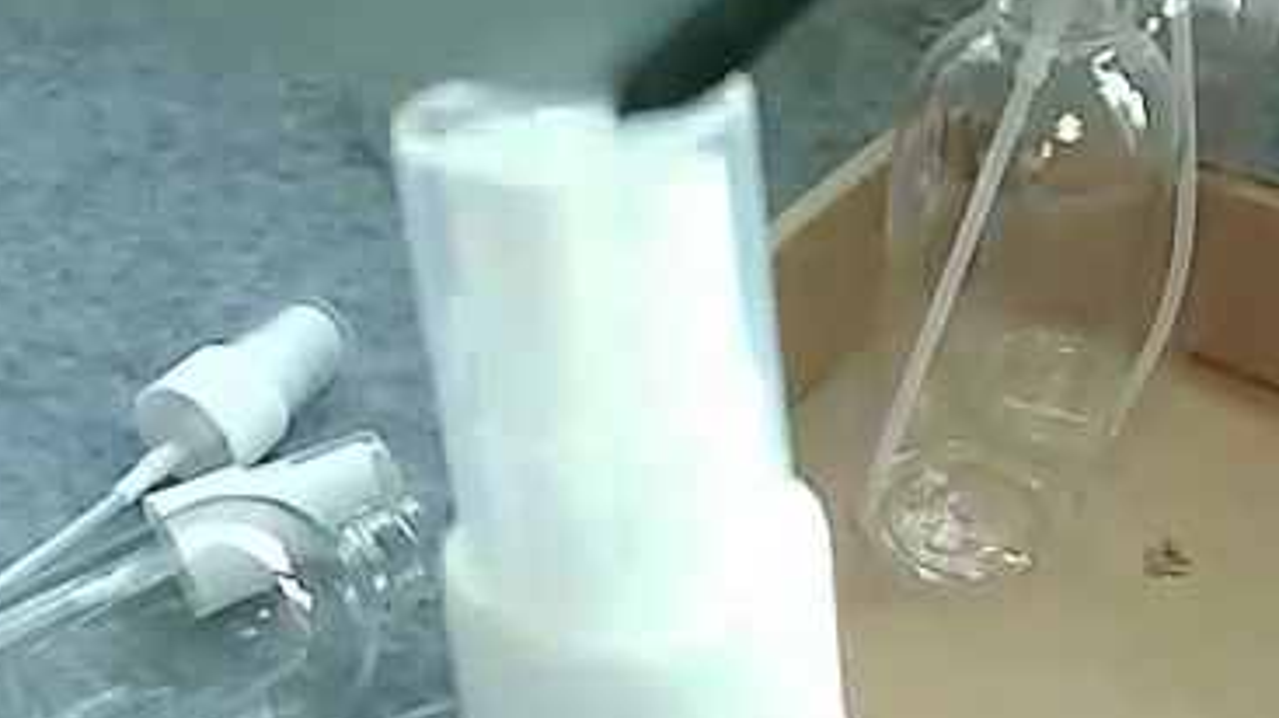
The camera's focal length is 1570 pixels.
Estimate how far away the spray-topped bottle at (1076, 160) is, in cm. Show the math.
True size ≈ 4.1 cm
Edges: (896, 141), (1177, 171)
Size in pixels = sqrt((1177 - 896)^2 + (171 - 141)^2) = 283 px
Depth = focal length * true size / size in pixels = 1570 * 4.1 / 283 = 22.7 cm
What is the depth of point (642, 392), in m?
0.08
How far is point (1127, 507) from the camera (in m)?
0.29
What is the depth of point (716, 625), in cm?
8.6
